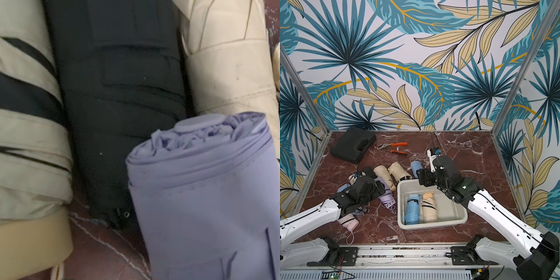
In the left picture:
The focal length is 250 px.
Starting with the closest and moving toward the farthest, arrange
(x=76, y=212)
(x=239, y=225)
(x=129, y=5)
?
(x=239, y=225)
(x=129, y=5)
(x=76, y=212)

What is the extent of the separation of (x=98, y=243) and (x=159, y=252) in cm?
6.5

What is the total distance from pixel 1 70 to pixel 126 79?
0.164 feet

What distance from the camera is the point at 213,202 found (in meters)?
0.09

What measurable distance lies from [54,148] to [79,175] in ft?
0.11

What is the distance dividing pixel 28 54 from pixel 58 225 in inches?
2.90

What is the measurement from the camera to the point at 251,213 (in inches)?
3.48

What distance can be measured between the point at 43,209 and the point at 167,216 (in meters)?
0.06

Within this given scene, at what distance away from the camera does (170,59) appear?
128mm

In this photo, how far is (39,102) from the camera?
4.89 inches

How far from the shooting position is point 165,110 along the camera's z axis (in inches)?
4.97

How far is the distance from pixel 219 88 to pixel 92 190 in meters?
0.08

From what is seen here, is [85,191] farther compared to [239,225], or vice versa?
[85,191]

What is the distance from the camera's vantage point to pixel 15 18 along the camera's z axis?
0.12 meters

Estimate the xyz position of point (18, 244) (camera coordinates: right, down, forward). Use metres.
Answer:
(-0.050, 0.043, 0.122)

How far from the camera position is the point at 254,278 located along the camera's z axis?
0.09 m

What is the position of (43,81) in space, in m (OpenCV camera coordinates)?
(-0.041, -0.024, 0.127)

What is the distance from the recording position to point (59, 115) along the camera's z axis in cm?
13.3

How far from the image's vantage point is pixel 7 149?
0.12 meters

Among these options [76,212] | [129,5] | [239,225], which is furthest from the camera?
[76,212]

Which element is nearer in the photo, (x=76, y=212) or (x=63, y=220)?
(x=63, y=220)

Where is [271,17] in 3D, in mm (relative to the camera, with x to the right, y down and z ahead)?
(116, -101, 204)
